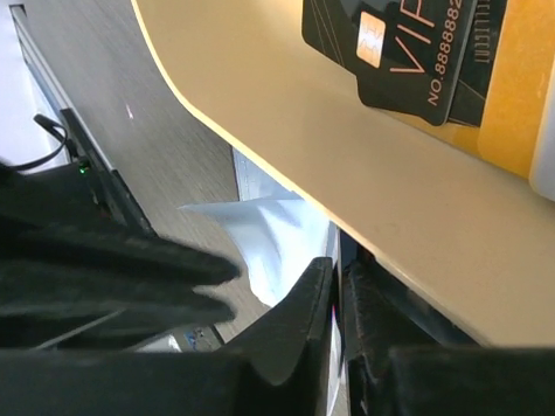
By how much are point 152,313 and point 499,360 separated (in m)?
0.156

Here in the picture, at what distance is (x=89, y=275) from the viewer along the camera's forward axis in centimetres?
16.9

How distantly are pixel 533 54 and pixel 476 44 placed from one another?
13mm

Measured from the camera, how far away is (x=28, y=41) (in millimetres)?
654

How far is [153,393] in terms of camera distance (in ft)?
0.109

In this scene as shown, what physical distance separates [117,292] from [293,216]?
0.062m

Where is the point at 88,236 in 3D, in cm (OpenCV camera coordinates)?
(-6.1, 0.9, 17.5)

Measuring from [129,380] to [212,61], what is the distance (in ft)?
0.401

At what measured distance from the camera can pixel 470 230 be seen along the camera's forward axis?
0.280ft

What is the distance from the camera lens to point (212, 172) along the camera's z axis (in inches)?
10.47

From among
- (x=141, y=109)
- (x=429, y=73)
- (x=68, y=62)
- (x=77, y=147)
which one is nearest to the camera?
(x=429, y=73)

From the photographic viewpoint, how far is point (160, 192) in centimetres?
36.8

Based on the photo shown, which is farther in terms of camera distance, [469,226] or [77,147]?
[77,147]

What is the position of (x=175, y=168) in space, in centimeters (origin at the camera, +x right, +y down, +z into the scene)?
(-6.1, -2.4, 32.0)

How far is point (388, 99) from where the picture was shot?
11.7cm

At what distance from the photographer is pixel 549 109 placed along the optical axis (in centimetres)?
7.9

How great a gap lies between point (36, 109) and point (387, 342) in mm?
794

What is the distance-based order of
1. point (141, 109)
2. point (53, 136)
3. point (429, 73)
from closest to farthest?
point (429, 73), point (141, 109), point (53, 136)

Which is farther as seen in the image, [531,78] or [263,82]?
[263,82]

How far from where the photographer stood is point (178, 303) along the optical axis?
6.81 inches

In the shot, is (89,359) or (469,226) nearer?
(89,359)

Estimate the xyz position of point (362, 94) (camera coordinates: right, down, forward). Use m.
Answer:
(0.022, -0.028, 0.125)
